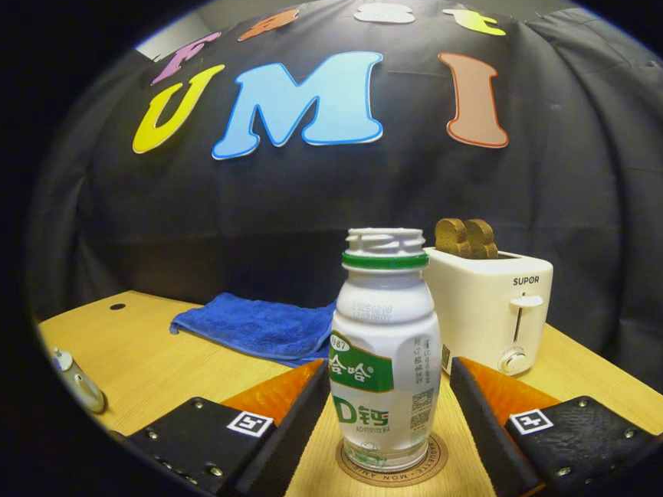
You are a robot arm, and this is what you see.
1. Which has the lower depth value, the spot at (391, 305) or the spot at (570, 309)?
The spot at (391, 305), it seems.
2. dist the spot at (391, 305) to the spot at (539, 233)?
Roughly 0.486 m in a straight line.
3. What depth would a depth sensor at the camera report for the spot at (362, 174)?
About 0.417 m.
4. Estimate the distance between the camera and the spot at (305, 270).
0.467 m from the camera.
